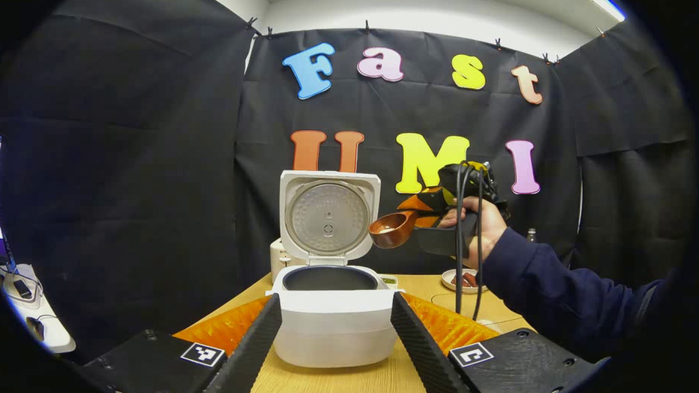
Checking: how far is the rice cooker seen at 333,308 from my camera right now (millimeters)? About 291 millimeters.
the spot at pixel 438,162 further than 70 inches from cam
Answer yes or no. No
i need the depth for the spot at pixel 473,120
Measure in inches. Close to 37.1 inches.
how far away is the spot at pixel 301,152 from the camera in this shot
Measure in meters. Estimated at 0.990 meters.
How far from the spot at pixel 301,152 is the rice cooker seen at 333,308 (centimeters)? They're about 81.7 centimeters apart.
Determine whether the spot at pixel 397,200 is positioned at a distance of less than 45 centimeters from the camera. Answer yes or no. No
